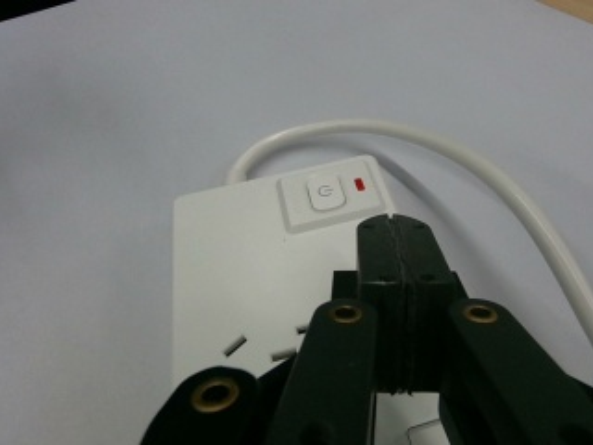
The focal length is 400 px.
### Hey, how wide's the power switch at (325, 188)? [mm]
Looks like 13 mm.

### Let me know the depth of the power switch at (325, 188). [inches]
It's 6.1 in away.

